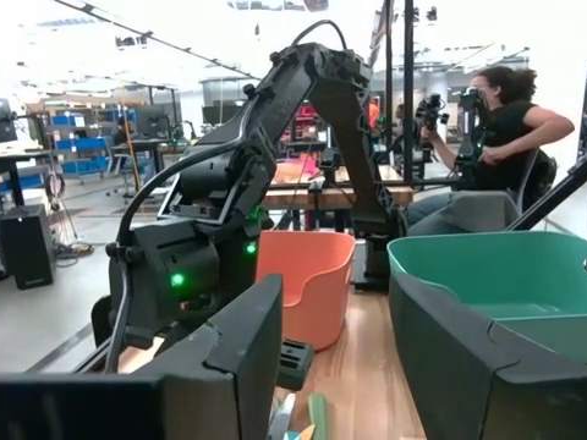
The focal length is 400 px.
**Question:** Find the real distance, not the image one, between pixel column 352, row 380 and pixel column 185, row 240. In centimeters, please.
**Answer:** 27.5 cm

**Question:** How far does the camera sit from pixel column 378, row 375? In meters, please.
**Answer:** 0.473 m

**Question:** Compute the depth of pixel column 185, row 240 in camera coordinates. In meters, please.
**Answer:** 0.324 m

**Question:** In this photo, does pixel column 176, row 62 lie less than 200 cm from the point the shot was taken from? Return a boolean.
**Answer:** False

